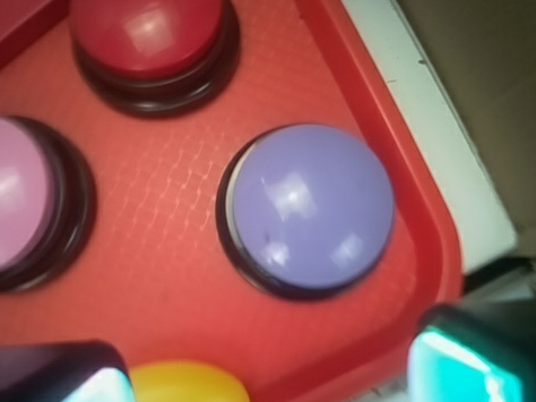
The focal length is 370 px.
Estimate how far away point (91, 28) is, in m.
0.16
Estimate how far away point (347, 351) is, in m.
0.19
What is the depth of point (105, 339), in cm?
18.0
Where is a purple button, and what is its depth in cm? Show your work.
Location: (309, 208)
Edge pixels: (228, 228), (392, 192)
Size in the image = √((392 - 228)² + (228 - 192)²) = 168 px
Physical size ≈ 7.4 cm
Distance from the camera = focal length × physical size / size in the image = 370 × 7.4 / 168 = 16.3 cm
